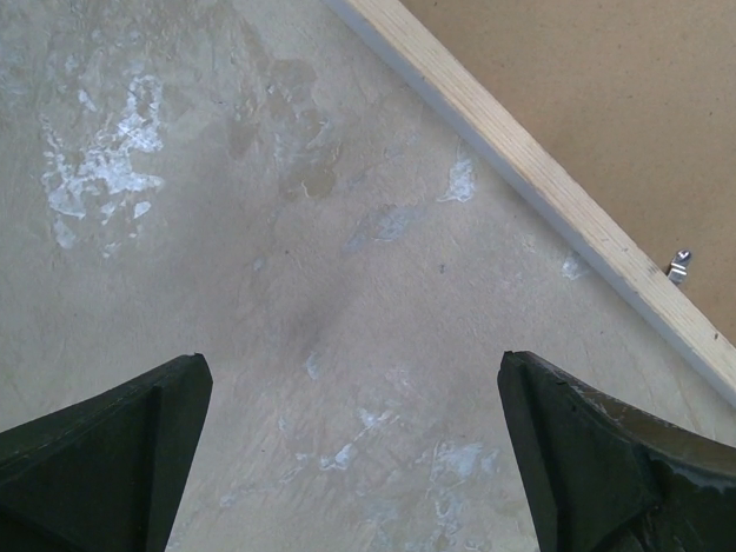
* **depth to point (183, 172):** 0.211m
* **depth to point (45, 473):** 0.078m
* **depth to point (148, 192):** 0.211m
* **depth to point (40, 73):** 0.200m
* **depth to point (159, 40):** 0.202m
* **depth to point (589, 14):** 0.219m
